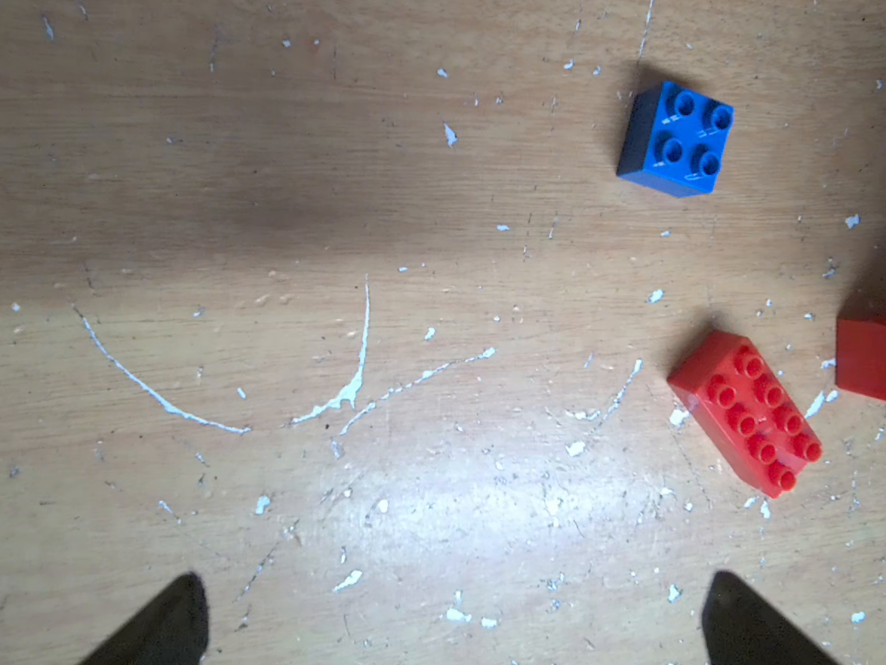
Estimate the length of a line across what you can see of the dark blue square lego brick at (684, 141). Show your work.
Actual size ~ 3.6 cm
Edges: (629, 124), (723, 154)
Apparent size = sqrt((723 - 629)**2 + (154 - 124)**2) = 99 px
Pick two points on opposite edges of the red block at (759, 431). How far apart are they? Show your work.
Actual size ~ 6.8 cm
Edges: (699, 347), (795, 481)
Apparent size = sqrt((795 - 699)**2 + (481 - 347)**2) = 165 px
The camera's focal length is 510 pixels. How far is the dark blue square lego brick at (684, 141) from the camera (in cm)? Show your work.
Depth = focal length * actual size / apparent size = 510 * 3.6 / 99 = 18.5 cm
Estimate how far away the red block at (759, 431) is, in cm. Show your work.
Depth = focal length * actual size / apparent size = 510 * 6.8 / 165 = 21.0 cm
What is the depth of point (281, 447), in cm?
19.5
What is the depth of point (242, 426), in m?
0.191
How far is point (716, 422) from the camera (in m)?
0.214
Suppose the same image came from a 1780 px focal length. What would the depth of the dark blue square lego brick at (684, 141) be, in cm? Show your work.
Depth = focal length * actual size / apparent size = 1780 * 3.6 / 99 = 64.7 cm
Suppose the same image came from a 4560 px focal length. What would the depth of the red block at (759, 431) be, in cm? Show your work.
Depth = focal length * actual size / apparent size = 4560 * 6.8 / 165 = 187.9 cm
